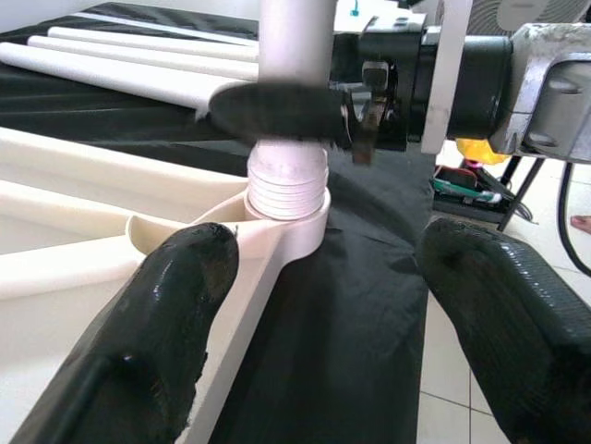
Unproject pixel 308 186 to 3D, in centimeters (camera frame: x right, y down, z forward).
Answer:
(0.6, -2.3, 24.3)

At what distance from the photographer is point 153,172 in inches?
12.14

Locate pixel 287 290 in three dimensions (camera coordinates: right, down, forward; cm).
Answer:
(-0.9, 4.8, 26.3)

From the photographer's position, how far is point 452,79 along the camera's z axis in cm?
14.9

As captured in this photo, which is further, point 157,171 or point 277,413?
point 157,171

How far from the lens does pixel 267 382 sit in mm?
215

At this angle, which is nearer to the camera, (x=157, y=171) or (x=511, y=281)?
(x=511, y=281)

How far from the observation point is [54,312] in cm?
20.8

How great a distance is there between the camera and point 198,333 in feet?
0.233

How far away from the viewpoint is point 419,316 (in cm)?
25.3

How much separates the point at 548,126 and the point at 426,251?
9.1 centimetres

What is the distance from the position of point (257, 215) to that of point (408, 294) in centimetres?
12.0

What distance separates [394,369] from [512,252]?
0.173 metres

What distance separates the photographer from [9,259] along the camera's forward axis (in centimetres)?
21.6

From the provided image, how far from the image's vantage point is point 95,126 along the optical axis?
0.413 m

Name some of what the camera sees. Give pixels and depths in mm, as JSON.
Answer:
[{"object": "corner socket", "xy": [294, 232], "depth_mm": 258}]

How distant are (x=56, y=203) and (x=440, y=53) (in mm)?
242

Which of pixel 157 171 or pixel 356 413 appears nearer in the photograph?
pixel 356 413
